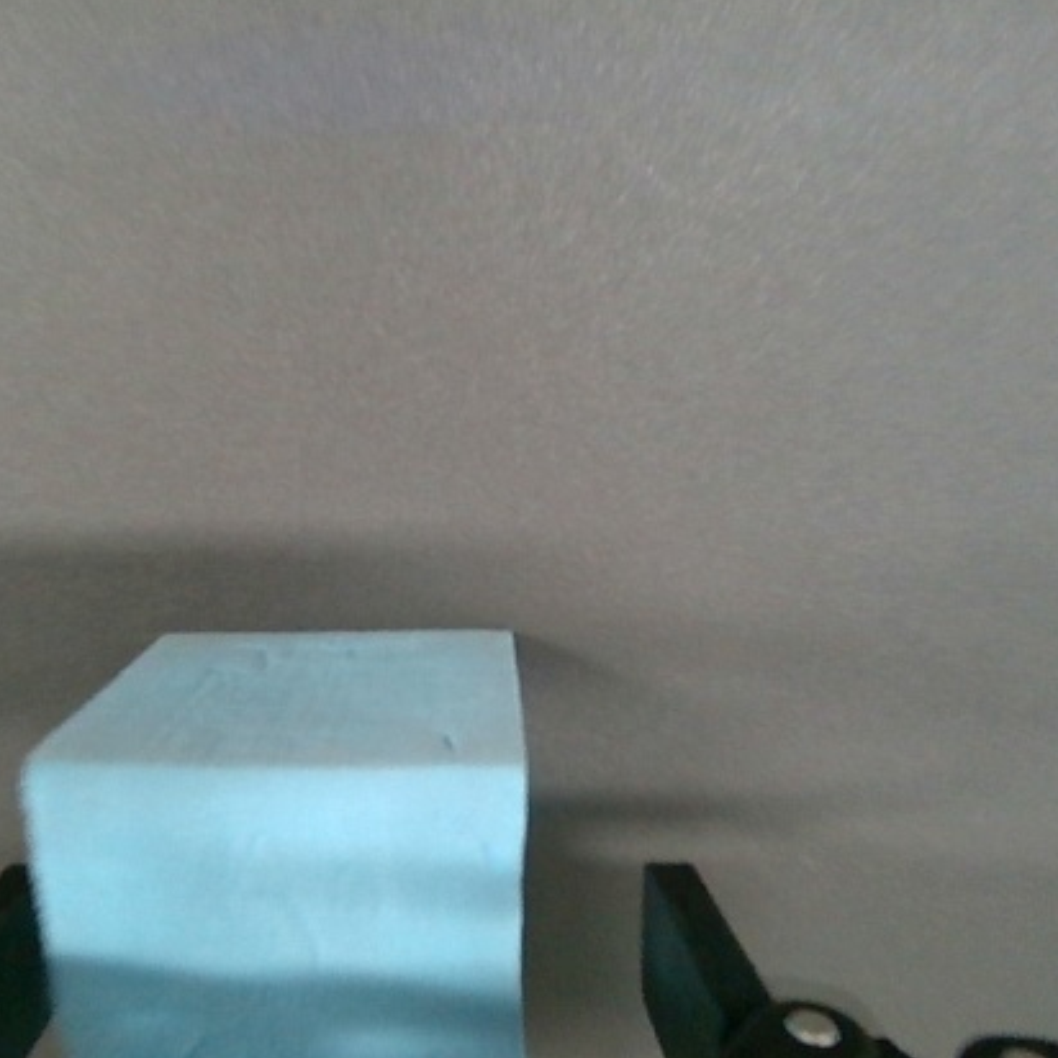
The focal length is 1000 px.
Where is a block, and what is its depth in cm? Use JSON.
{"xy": [278, 820], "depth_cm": 11.2}
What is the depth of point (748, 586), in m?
0.165
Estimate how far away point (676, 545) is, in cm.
16.4
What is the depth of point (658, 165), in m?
0.153
